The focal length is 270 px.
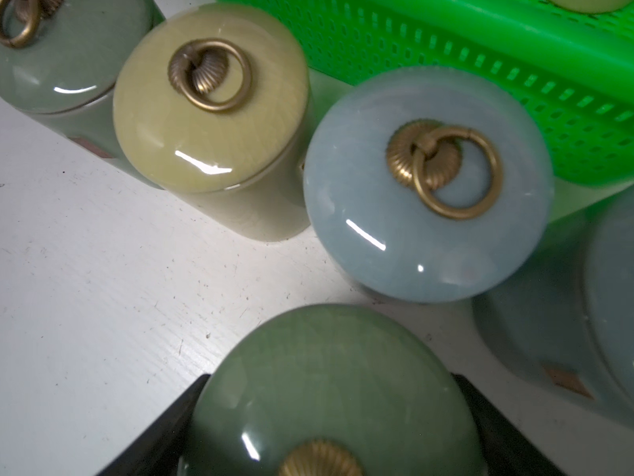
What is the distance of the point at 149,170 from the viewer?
0.326 ft

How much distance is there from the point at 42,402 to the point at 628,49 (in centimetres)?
32.7

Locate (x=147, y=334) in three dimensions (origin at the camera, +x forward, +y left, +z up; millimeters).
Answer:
(175, 107, -57)

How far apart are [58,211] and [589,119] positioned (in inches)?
12.75

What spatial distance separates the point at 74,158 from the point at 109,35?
14.3cm

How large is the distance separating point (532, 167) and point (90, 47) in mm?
170

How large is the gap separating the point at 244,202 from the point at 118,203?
14.6 cm

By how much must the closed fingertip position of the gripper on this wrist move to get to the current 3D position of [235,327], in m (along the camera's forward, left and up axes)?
(0.074, 0.055, -0.002)

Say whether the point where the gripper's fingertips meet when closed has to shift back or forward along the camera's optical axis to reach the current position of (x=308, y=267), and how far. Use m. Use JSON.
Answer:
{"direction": "forward", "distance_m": 0.076}

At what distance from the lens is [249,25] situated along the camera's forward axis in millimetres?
102

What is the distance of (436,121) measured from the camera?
0.079 meters

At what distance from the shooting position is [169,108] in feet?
0.312

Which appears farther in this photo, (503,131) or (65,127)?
(65,127)

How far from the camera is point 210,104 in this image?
9.0 cm

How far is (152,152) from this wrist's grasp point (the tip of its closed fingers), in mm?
100

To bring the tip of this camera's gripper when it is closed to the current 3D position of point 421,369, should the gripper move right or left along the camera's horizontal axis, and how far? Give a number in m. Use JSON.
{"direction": "right", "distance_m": 0.021}

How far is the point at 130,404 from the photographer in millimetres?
167

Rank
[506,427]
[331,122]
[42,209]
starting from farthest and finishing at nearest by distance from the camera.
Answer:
[42,209] → [331,122] → [506,427]

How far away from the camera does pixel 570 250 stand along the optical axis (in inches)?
3.24

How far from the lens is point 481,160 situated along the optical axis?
0.247 feet

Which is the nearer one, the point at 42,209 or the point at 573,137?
the point at 573,137

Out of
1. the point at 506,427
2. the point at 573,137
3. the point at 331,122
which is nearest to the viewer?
the point at 506,427

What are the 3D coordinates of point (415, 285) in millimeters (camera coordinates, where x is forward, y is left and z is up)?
(77, -29, -13)

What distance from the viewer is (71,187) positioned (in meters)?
0.210

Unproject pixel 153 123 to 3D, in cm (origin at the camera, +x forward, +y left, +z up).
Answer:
(9.7, 5.8, 3.8)

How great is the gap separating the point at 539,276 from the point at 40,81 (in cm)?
20.9
